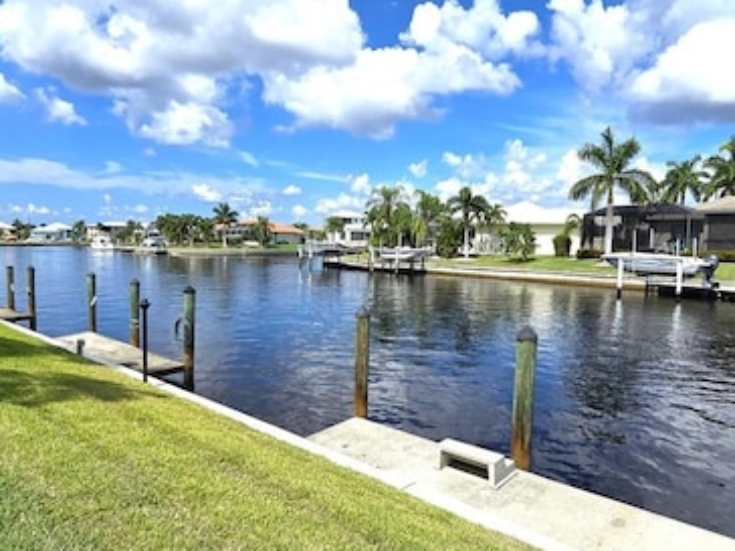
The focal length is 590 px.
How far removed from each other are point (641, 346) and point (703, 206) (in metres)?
33.5

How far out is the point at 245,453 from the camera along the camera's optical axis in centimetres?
666

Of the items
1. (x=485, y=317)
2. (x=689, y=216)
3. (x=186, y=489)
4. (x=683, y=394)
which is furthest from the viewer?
(x=689, y=216)

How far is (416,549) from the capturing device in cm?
475

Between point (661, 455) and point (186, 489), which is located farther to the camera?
point (661, 455)

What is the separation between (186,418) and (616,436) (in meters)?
8.13

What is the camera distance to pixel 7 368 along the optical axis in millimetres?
9484

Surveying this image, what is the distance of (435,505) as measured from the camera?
6.59m

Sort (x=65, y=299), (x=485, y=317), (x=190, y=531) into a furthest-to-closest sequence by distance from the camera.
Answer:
(x=65, y=299), (x=485, y=317), (x=190, y=531)

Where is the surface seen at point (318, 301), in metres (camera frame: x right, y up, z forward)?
(-2.86, -1.55, 34.77)

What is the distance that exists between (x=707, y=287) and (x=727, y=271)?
26.3 ft

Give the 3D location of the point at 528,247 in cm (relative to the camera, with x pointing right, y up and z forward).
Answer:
(1566, 273, 5708)

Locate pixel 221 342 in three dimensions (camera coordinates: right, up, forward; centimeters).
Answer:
(-518, -238, 2116)

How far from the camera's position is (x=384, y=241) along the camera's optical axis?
71274 millimetres

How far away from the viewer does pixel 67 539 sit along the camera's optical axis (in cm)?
394

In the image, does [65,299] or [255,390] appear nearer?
[255,390]

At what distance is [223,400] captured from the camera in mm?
13965

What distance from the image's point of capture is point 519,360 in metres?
8.65

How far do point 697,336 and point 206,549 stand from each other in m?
23.1

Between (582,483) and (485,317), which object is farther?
(485,317)

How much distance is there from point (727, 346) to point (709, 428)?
10.5m

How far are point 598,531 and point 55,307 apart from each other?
29.5 metres

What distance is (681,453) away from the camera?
10.5m
